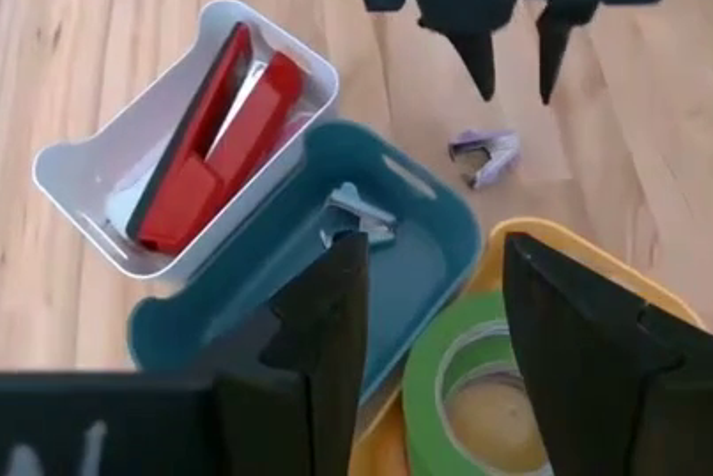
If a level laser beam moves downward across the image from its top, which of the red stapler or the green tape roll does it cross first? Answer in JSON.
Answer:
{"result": "the red stapler"}
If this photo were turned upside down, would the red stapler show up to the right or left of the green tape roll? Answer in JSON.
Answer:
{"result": "right"}
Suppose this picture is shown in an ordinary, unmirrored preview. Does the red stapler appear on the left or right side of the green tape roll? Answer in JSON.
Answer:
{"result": "left"}
